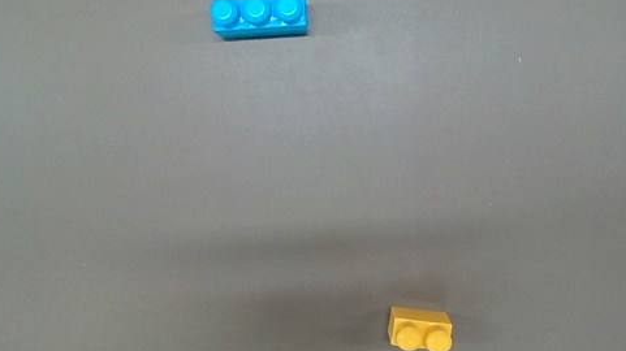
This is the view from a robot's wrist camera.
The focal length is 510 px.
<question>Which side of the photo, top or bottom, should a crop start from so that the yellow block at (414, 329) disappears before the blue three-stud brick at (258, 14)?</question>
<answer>Bottom</answer>
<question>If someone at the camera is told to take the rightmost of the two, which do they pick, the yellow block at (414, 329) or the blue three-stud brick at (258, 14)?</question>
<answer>The yellow block</answer>
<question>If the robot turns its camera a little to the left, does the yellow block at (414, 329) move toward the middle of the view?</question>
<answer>No</answer>
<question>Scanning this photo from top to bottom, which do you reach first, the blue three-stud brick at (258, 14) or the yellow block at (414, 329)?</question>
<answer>The blue three-stud brick</answer>
